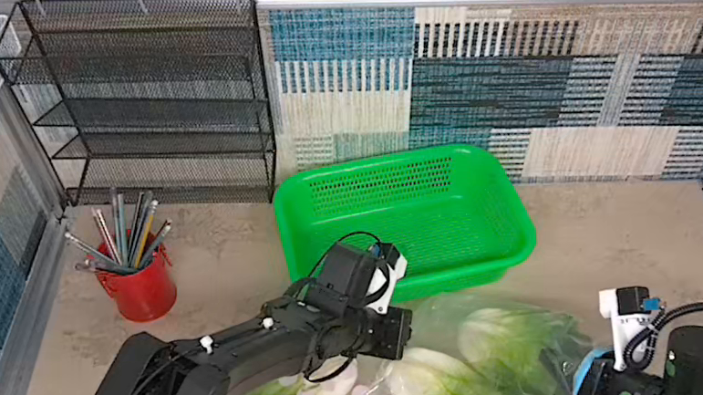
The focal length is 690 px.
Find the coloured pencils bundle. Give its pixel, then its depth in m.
(139, 244), 1.024 m
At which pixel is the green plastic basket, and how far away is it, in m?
(448, 214), 1.190 m
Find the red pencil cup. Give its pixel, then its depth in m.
(146, 294), 1.060 m
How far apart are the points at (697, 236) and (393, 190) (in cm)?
51.6
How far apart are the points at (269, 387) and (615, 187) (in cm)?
73.3
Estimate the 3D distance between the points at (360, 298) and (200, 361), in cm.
26.8
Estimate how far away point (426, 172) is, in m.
1.172
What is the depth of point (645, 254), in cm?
113.4
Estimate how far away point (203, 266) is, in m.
1.140
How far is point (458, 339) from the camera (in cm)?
95.5
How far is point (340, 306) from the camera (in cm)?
77.9
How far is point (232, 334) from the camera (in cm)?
63.7
